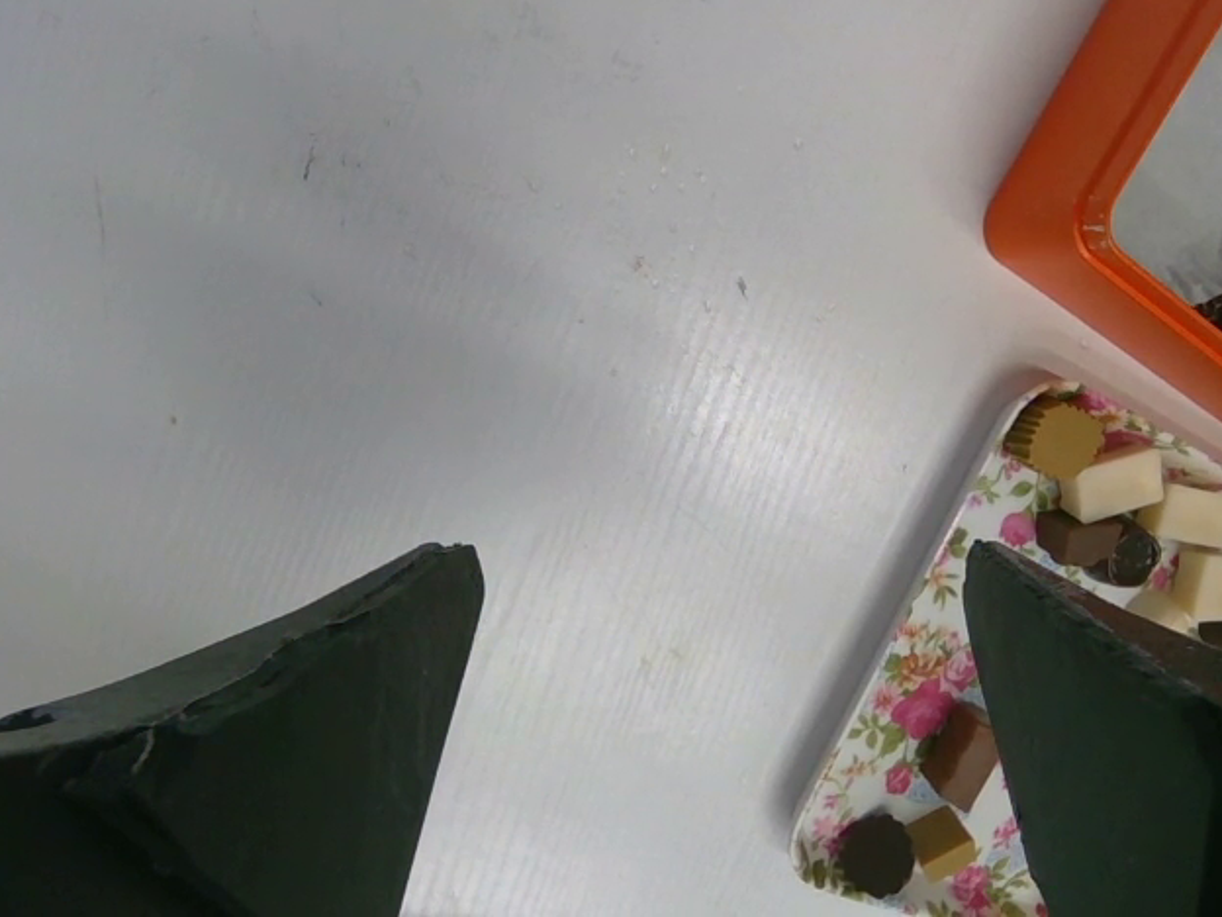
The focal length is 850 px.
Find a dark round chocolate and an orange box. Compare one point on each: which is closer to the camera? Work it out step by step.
Dark round chocolate: at (876, 847), depth ≈ 32.7 cm
Orange box: at (1160, 20), depth ≈ 25.6 cm
Depths: 25.6 < 32.7
Closer to the camera: orange box
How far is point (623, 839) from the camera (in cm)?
31.4
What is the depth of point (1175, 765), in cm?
7.9
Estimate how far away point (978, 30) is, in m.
0.28
